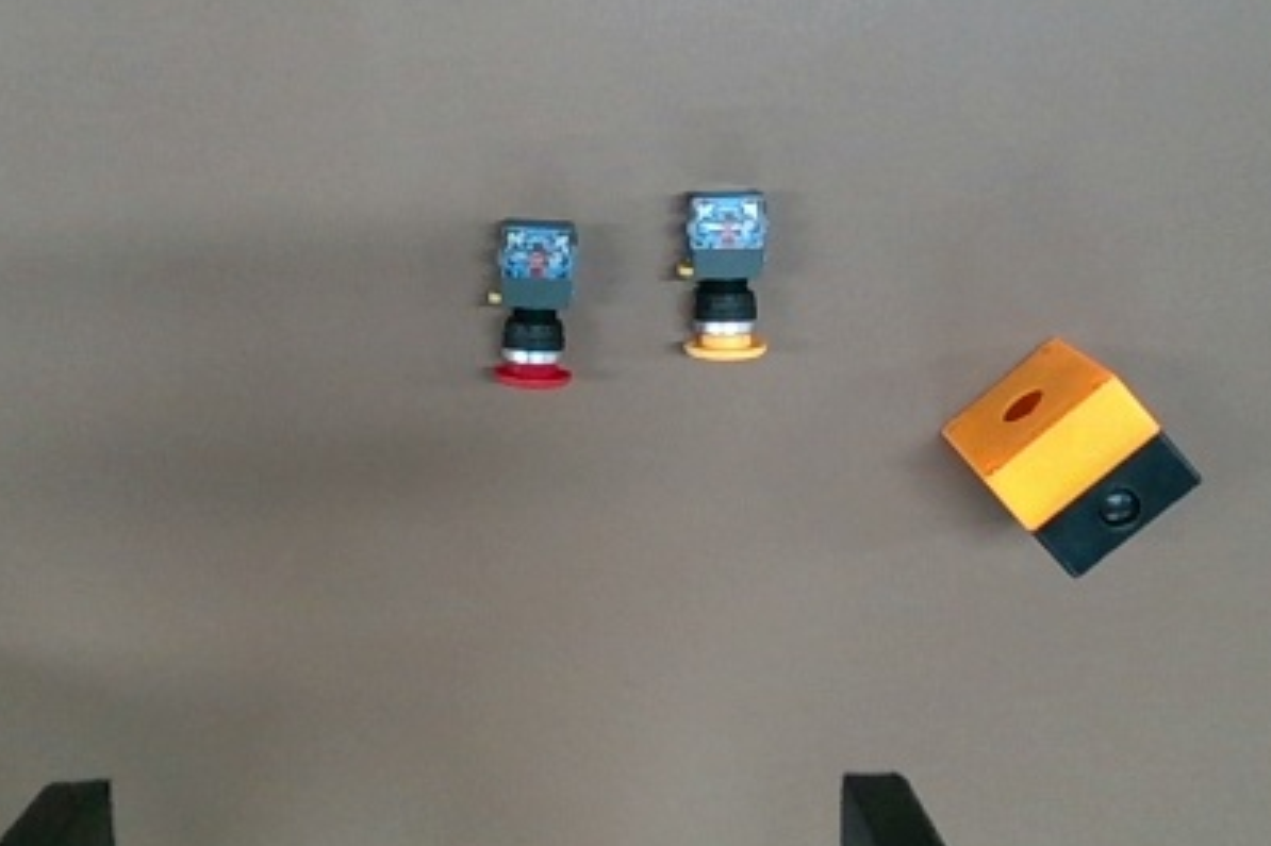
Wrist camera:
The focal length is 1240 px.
the orange block at column 1058, row 423 how wide
[A] 3.4 cm [B] 6.9 cm [C] 4.8 cm [D] 2.4 cm

B

What's the camera's distance to the orange block at column 1058, row 423?
[A] 53.5 cm [B] 79.1 cm

A

